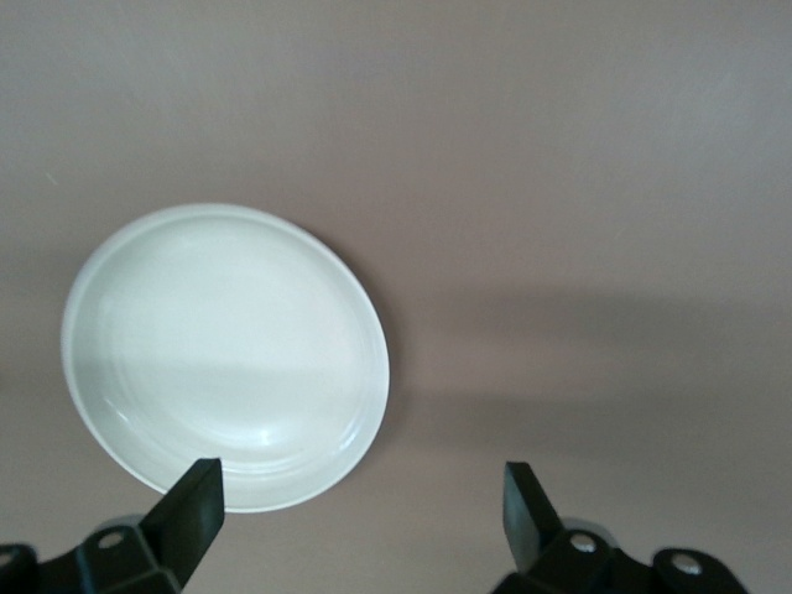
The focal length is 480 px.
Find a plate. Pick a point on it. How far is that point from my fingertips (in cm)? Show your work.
Where the fingertips would meet: pixel (367, 473), depth ≈ 16.4 cm
Plate: pixel (220, 337), depth ≈ 30.9 cm
Ahead = object depth − fingertip depth = 30.9 − 16.4 = 14.5 cm
Right of the fingertips ≈ -10.5 cm
Down from the fingertips ≈ -3.5 cm
Total distance = √(ahead² + right² + down²) = √(14.5² + (-10.5)² + (-3.5)²) = 18.2 cm
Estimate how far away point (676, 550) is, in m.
0.102
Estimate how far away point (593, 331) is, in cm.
30.5
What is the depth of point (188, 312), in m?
0.306
